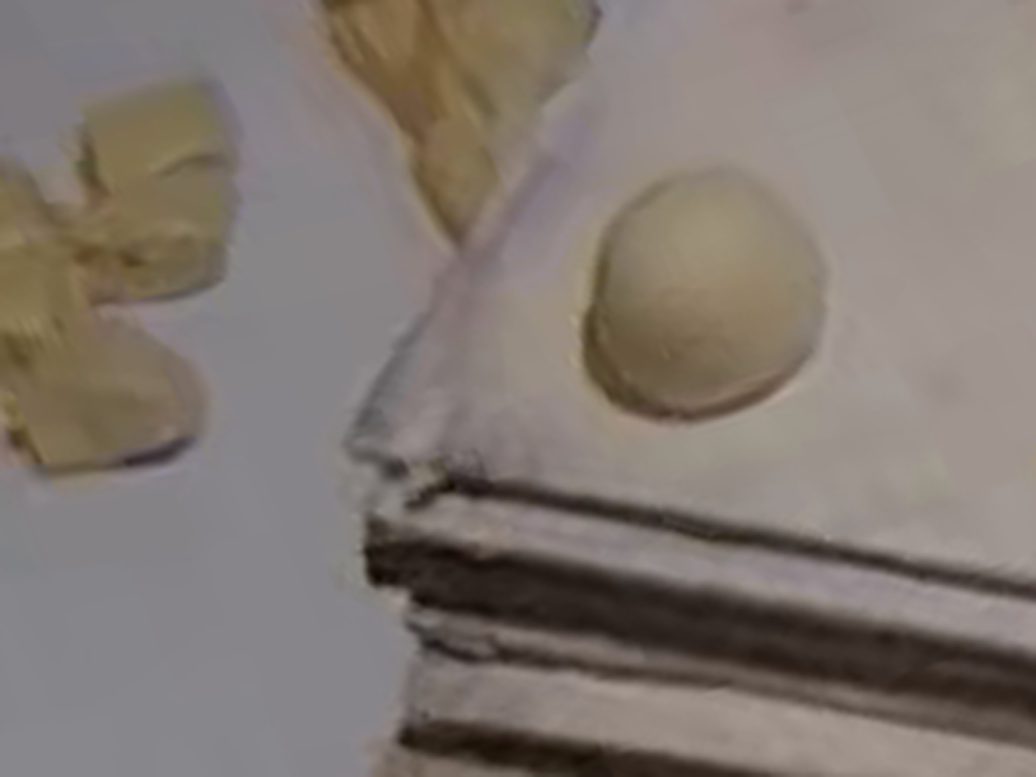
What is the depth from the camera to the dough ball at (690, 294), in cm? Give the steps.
Opposite edges: (709, 166), (708, 418)
True span across the line of sight ≈ 5.1 cm
Span in pixels = √((709 - 708)² + (418 - 166)²) = 252 px
Focal length ≈ 2810 px
Depth = focal length × true span / span in pixels = 2810 × 5.1 / 252 = 56.9 cm
